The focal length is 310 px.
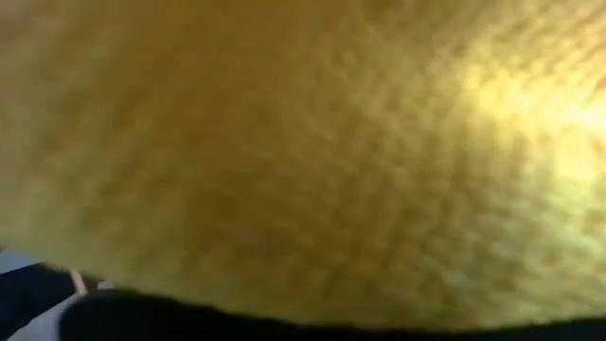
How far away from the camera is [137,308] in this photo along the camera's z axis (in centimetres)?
3.5

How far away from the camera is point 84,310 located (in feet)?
0.116

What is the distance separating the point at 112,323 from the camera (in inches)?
1.40

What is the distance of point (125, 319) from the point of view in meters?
0.035

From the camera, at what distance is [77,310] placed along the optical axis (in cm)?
3.6

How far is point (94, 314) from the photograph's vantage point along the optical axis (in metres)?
0.035
